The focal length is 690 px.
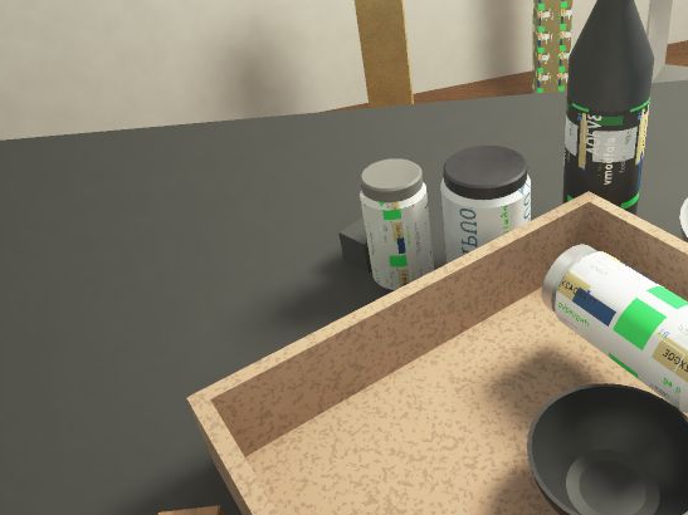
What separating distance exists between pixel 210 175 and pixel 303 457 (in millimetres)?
492

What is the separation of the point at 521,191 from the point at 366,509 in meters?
0.292

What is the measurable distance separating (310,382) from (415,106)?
58.2 centimetres

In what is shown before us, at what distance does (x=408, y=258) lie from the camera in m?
0.644

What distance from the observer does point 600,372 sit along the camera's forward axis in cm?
54.9

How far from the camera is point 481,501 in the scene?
0.477 metres

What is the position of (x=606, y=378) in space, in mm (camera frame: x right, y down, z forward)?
(213, 99, 542)

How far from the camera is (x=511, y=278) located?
0.611 meters

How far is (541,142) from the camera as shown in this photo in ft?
2.850

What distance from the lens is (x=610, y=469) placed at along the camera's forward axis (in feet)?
1.554

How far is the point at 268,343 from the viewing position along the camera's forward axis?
64.6 centimetres

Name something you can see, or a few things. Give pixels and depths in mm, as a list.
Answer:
- bowl [619, 462]: 476 mm
- jar [644, 328]: 459 mm

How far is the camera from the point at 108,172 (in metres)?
0.971

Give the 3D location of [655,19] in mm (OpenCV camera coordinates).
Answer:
(666, -510, 1395)
